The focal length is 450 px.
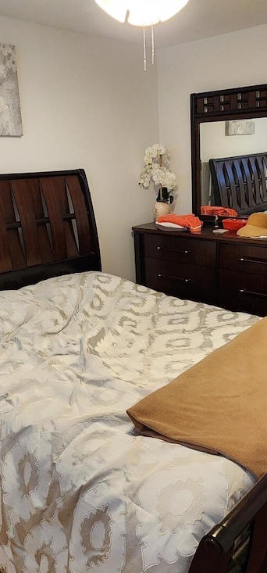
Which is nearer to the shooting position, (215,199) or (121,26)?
(121,26)

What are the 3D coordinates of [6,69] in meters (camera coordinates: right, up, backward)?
(-0.75, 1.29, -2.70)

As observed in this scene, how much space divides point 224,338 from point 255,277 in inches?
38.1

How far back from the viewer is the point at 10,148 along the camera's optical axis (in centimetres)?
283

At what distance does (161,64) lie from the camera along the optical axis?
374 cm

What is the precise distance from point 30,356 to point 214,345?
85 centimetres

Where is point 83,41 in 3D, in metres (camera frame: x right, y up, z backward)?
(-0.34, 1.71, -3.15)

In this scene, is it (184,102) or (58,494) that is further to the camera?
(184,102)

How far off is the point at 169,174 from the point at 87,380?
2.25 metres

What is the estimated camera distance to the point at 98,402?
67.2 inches

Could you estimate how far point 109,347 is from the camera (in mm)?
2257

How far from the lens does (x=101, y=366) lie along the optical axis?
201 cm

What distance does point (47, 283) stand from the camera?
107 inches

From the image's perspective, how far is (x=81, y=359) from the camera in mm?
2063

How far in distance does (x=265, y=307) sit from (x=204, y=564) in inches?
91.2

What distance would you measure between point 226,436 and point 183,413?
0.18 m

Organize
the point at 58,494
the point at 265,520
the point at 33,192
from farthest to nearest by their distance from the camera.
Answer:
the point at 33,192 > the point at 58,494 > the point at 265,520

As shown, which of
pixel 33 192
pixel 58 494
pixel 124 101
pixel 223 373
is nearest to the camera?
pixel 58 494

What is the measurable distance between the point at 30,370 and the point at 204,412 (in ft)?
2.63

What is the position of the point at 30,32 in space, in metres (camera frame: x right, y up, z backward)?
(-0.64, 1.58, -2.82)

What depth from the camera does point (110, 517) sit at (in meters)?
1.19

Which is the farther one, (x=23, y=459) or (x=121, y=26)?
(x=121, y=26)

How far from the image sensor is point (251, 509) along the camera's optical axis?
925mm
